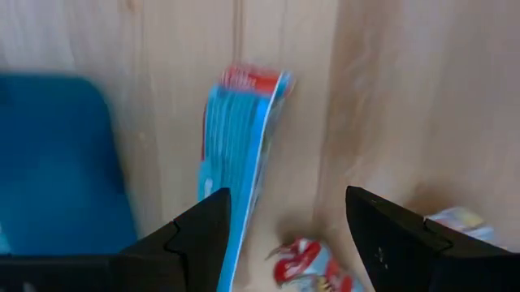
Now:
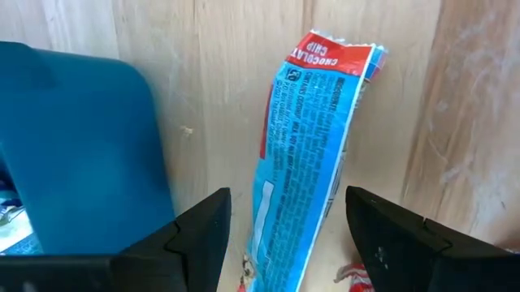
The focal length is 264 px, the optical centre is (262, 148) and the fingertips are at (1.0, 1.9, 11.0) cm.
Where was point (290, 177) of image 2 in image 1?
[224, 173]
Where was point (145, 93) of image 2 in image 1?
[101, 105]
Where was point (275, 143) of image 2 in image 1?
[211, 147]
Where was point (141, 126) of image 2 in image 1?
[97, 133]
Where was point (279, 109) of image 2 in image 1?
[212, 121]
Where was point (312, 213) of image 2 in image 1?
[242, 201]
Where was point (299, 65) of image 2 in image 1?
[226, 87]
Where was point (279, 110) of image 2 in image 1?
[213, 121]
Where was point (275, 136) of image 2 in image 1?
[210, 142]
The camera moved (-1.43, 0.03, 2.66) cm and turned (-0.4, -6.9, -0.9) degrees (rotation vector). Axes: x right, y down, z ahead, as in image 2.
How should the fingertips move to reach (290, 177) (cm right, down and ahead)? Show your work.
Same point in image 1: (224, 173)
Lens distortion: small
Without the rotation = (224, 173) rotated by (0.4, 6.9, 0.9) degrees = (256, 171)
Shift in x = 256 − 290 = -34 px
Pixels from centre = 256 − 262 = -6 px
Depth = (focal length × move right − pixels from centre × move ahead) / shift = (264 × (-1.43) − (-6) × 2.66) / (-34) = (-377.52 − (-15.96)) / (-34) = -361.56 / (-34) = 10.6 cm
Right of the camera = (x − centre x) × depth / focal length = (290 − 262) × 10.6 / 264 = 1.1 cm
Down from the camera = (y − centre y) × depth / focal length = (177 − 148) × 10.6 / 264 = 1.2 cm
Offset = (right, down, depth) − fingertips = (1.1, 1.2, 10.6) − (1.0, 1.9, 11.0) = (0.1, -0.7, -0.4) cm
Between the fingers? yes
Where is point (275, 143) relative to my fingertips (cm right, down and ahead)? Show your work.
Same point in image 1: (211, 147)
Lens distortion: small
Without the rotation = (211, 147) rotated by (0.4, 6.9, 0.9) degrees = (243, 145)
Shift in x = 243 − 275 = -32 px
Pixels from centre = 243 − 262 = -19 px
Depth = (focal length × move right − pixels from centre × move ahead) / shift = (264 × (-1.43) − (-19) × 2.66) / (-32) = (-377.52 − (-50.54)) / (-32) = -326.98 / (-32) = 10.2 cm
Right of the camera = (x − centre x) × depth / focal length = (275 − 262) × 10.2 / 264 = 0.5 cm
Down from the camera = (y − centre y) × depth / focal length = (143 − 148) × 10.2 / 264 = -0.2 cm
Offset = (right, down, depth) − fingertips = (0.5, -0.2, 10.2) − (1.0, 1.9, 11.0) = (-0.5, -2.1, -0.8) cm
Between the fingers? no
